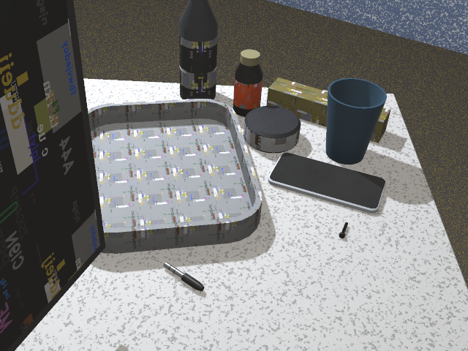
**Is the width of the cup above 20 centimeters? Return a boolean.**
False

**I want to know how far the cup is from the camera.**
79.6 centimeters

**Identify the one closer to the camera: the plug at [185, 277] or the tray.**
The plug

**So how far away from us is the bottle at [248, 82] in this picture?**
90.1 centimeters

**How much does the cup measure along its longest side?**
12.3 centimeters

